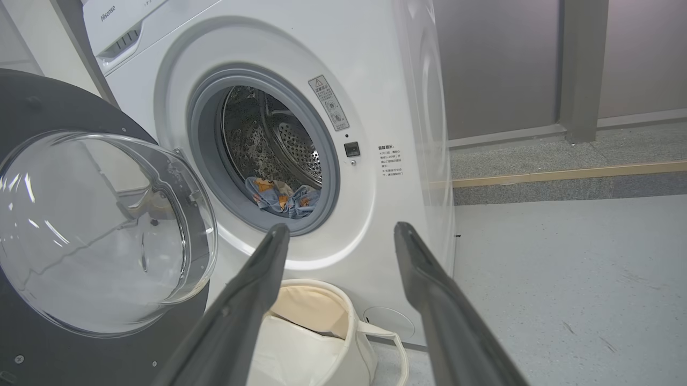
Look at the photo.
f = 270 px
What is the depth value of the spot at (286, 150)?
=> 31.8 inches
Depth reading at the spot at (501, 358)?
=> 2.2 inches
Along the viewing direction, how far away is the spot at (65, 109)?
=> 13.0 inches
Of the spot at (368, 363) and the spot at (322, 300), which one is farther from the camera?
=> the spot at (322, 300)
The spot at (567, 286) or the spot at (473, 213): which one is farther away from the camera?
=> the spot at (473, 213)
